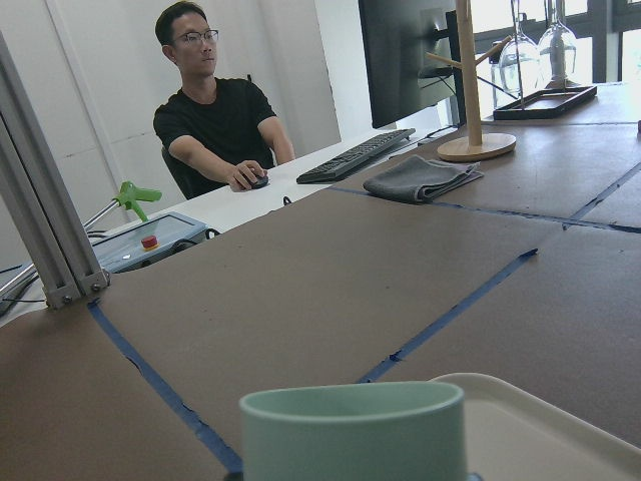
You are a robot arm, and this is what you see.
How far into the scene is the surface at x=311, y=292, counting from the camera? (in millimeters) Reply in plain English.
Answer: Roughly 455 mm from the viewpoint.
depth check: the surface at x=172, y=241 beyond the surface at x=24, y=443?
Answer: Yes.
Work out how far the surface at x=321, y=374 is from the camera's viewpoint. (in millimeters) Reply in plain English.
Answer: Maybe 335 mm.
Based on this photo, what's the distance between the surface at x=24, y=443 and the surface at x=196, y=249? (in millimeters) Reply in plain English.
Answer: Around 342 mm.
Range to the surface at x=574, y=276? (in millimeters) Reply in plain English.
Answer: Estimated at 380 mm.
